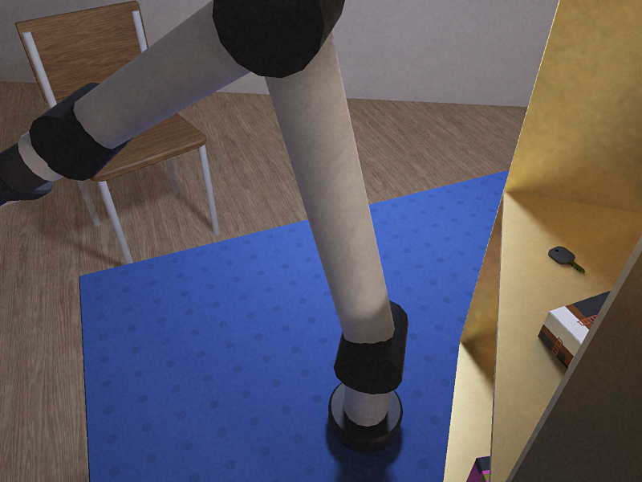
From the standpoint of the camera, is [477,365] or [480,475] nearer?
[480,475]

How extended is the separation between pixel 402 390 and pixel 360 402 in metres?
0.141

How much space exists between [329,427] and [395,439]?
9.5cm

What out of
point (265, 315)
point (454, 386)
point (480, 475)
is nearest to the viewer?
point (480, 475)

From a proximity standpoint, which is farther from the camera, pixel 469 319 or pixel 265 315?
pixel 265 315

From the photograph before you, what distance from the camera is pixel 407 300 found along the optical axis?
2.997ft

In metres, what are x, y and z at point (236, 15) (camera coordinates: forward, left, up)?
(0.349, 0.060, 0.158)

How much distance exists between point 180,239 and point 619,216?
1790 mm

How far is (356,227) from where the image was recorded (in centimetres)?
47.6

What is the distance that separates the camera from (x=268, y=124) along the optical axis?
289.9 cm

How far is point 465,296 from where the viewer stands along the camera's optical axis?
0.920 metres

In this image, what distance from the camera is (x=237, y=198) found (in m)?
2.335

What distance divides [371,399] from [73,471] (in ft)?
3.684

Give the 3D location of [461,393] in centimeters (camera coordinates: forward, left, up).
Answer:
(75.9, -21.4, -23.3)

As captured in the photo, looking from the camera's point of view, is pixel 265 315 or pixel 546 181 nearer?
pixel 546 181

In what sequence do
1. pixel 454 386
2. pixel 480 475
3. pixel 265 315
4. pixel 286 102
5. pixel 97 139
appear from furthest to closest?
pixel 265 315, pixel 454 386, pixel 480 475, pixel 97 139, pixel 286 102

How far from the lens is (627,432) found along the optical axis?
0.782 ft

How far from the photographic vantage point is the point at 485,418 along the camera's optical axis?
2.386 feet

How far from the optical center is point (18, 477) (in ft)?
4.438

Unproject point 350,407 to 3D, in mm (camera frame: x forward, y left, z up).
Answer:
(676, -40, -227)

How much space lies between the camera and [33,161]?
1.856 feet

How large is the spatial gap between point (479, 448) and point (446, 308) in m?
0.266

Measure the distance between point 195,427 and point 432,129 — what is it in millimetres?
2458
